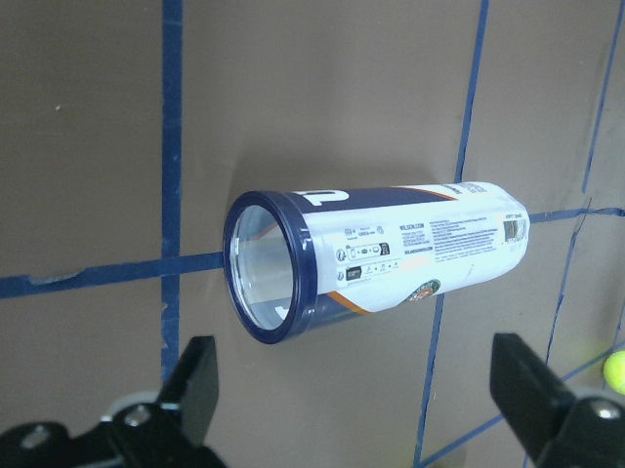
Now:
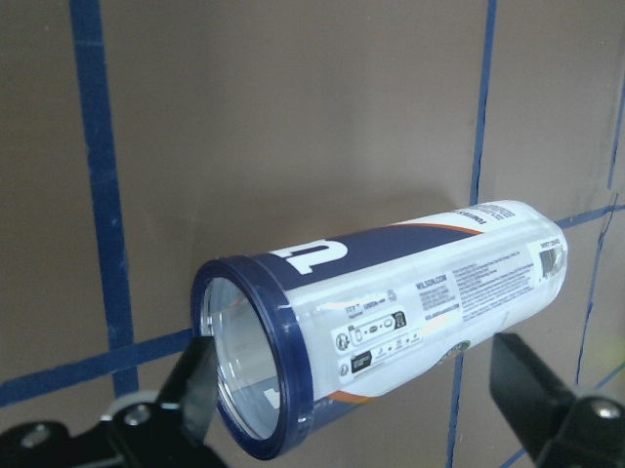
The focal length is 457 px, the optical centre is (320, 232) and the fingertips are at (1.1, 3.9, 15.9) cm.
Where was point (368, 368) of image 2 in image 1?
[358, 279]
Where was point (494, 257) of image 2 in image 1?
[464, 218]
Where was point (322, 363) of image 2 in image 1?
[325, 266]
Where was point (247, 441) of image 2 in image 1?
[258, 331]
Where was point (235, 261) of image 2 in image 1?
[266, 192]
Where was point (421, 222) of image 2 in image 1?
[409, 187]
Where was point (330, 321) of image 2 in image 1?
[333, 238]
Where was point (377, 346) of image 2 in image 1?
[366, 264]
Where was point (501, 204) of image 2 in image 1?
[478, 183]
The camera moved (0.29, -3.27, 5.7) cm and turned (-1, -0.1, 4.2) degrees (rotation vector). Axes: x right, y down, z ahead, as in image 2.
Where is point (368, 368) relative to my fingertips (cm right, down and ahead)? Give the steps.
In image 1: (358, 279)
Lens distortion: small
Without the rotation = (358, 279) rotated by (1, 0.1, -4.2) degrees = (362, 268)
Disparity in y = 268 - 368 = -100 px
Pixels from centre = 268 - 232 = 36 px
Depth = (focal length * move down - pixels from centre * move ahead) / disparity = (457 * (-3.27) - 36 * 5.7) / (-100) = (-1494.39 - 205.2) / (-100) = -1699.59 / (-100) = 17.0 cm
Right of the camera = (x - centre x) * depth / focal length = (368 - 320) * 17.0 / 457 = 1.8 cm
Down from the camera = (y - centre y) * depth / focal length = (368 - 232) * 17.0 / 457 = 5.1 cm
From the fingertips = (right, down, depth) - fingertips = (1.8, 5.1, 17.0) - (1.1, 3.9, 15.9) = (0.7, 1.2, 1.1) cm
Between the fingers? maybe
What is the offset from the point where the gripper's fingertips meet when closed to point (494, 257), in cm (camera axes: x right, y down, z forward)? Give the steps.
In image 1: (464, 218)
Lens distortion: small
Without the rotation = (464, 218) rotated by (1, 0.1, -4.2) degrees = (463, 199)
Disparity in y = 199 - 257 = -58 px
Pixels from centre = 199 - 232 = -33 px
Depth = (focal length * move down - pixels from centre * move ahead) / disparity = (457 * (-3.27) - (-33) * 5.7) / (-58) = (-1494.39 - (-188.1)) / (-58) = -1306.29 / (-58) = 22.5 cm
Right of the camera = (x - centre x) * depth / focal length = (494 - 320) * 22.5 / 457 = 8.6 cm
Down from the camera = (y - centre y) * depth / focal length = (257 - 232) * 22.5 / 457 = 1.2 cm
From the fingertips = (right, down, depth) - fingertips = (8.6, 1.2, 22.5) - (1.1, 3.9, 15.9) = (7.5, -2.7, 6.6) cm
Between the fingers? no
